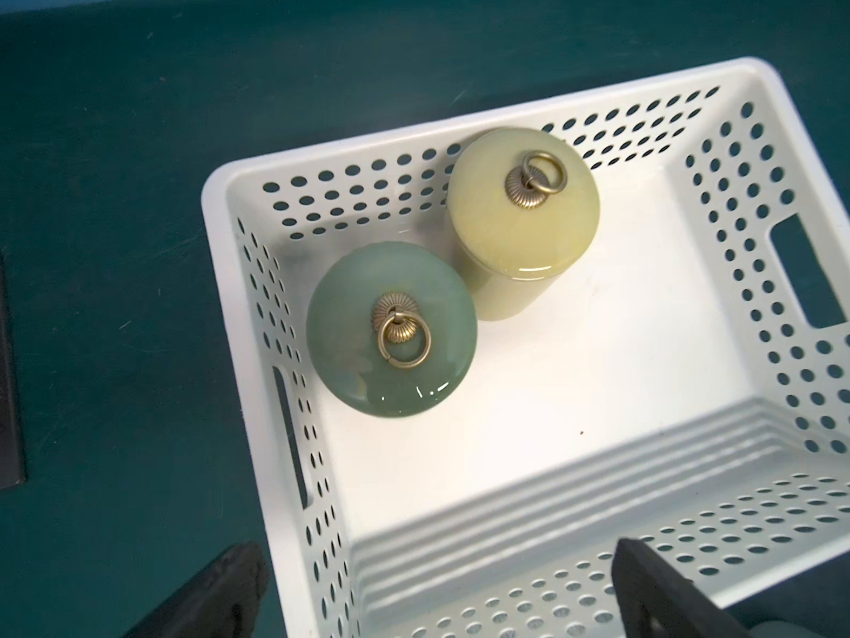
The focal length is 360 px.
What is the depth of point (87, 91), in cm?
26.7
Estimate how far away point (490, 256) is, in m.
0.172
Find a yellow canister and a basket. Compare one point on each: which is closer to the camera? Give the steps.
Yellow canister: at (521, 190), depth ≈ 17.1 cm
Basket: at (701, 404), depth ≈ 26.2 cm
Compare the depths: 17.1 < 26.2
Answer: yellow canister
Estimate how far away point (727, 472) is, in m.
0.254
